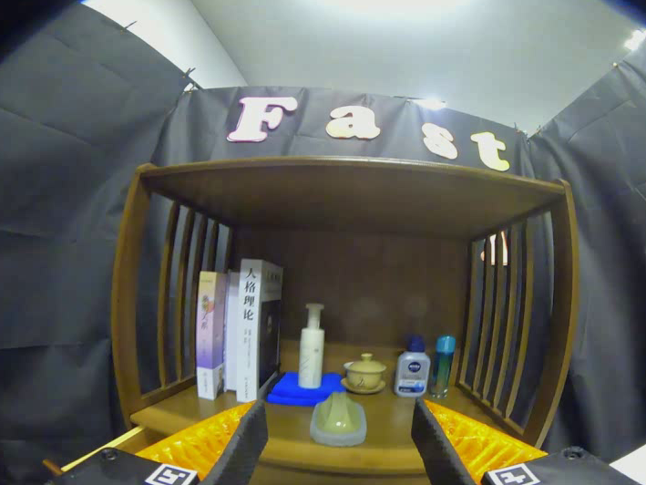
Measured in 3D, the distance from the pale soap dish at pixel (339, 419) to point (213, 254) is 41.4 cm.
The lidded teacup at pixel (364, 372) has a depth from the camera of 48.3 cm.
The distance separating the counter at pixel (384, 421) and the pump bottle at pixel (312, 346) is roughly 19.8 cm.
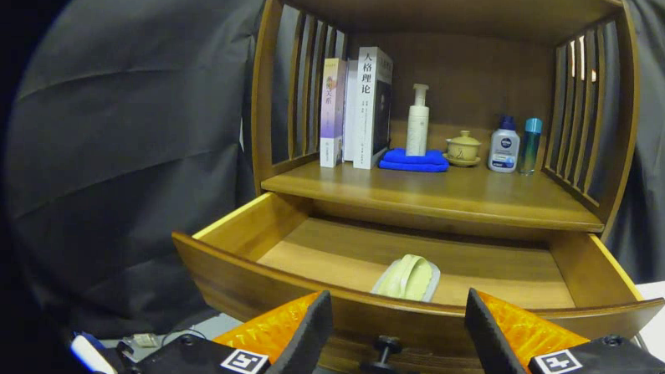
Measured in 3D, the distance from the teal bottle at pixel (531, 145) to the honey-brown wooden cabinet at pixel (440, 2) is 38.7 cm.
The white pump bottle at pixel (416, 123) has a depth from the camera of 54.0 cm.
The distance separating the white pump bottle at pixel (416, 123) and the folded royal-blue cloth at pixel (414, 162) is roughly 10.5 cm.
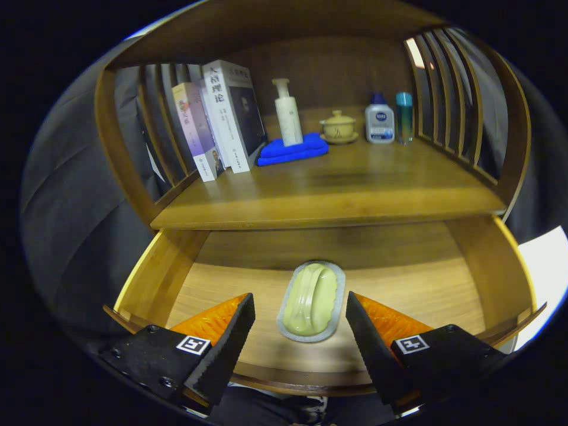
Measured in 3D, the distance from the drawer at pixel (381, 278) to point (241, 220) is 20.8 cm.
The countertop at pixel (328, 200) has a depth from the camera of 21.9 cm.
The distance separating point (452, 315) and the countertop at pixel (328, 200) is roughly 25.0 cm.
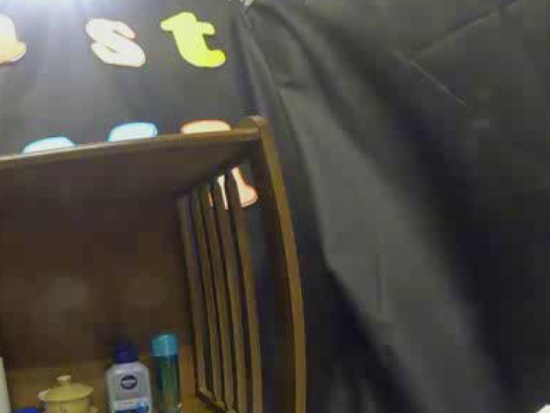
Measured in 3D, the distance from point (4, 143) to point (146, 128) is 45.3 cm.
Point (417, 197) has a depth from the camera of 117.4 cm.
The distance separating point (355, 191) and point (373, 357) is roughly 50.0 cm.
